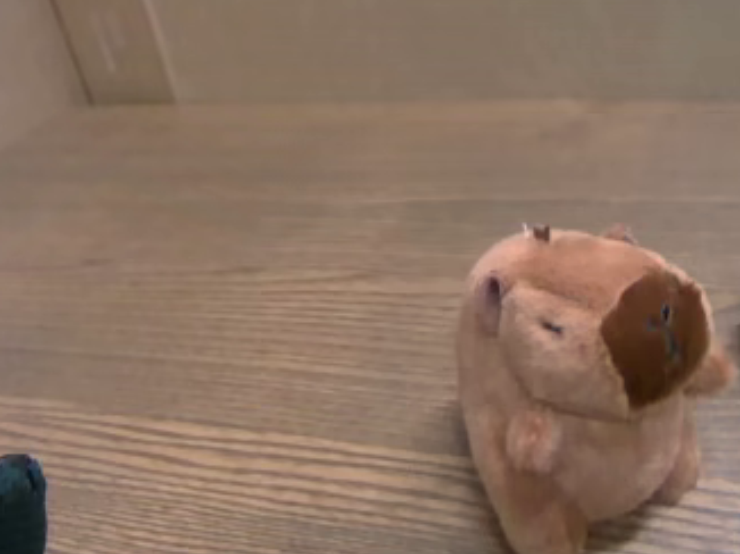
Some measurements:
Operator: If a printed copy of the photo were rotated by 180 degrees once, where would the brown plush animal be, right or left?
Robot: left
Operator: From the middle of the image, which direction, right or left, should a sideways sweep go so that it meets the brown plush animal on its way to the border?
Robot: right
